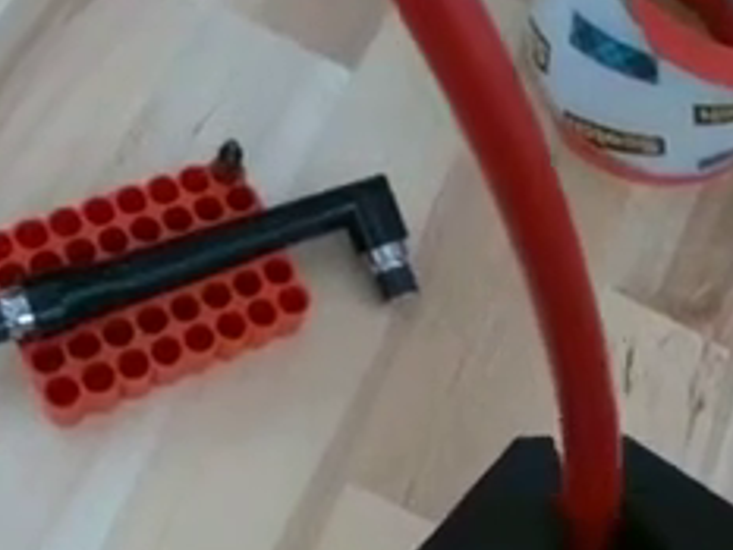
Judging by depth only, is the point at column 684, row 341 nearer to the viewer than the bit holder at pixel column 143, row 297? nope
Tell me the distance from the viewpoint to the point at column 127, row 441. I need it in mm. 239 mm
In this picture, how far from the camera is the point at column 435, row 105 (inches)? 11.6 in
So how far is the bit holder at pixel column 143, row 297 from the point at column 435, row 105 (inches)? 4.2 in
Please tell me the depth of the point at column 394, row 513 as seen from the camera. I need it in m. 0.245 m
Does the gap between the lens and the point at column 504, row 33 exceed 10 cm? yep
